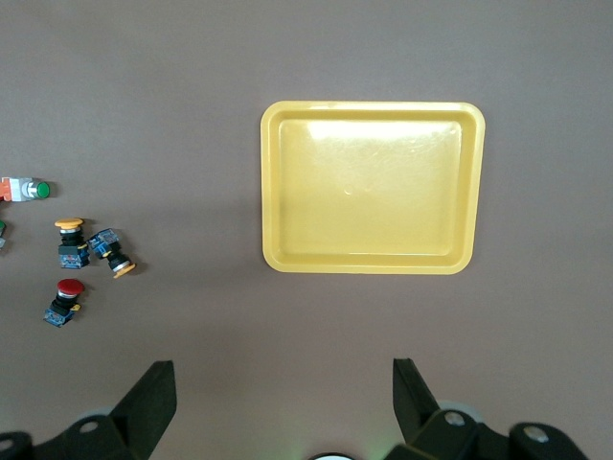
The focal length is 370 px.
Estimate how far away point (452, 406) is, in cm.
67.0
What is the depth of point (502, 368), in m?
0.651
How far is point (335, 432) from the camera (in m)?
0.690
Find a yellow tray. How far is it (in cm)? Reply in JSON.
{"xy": [371, 182], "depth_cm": 59.1}
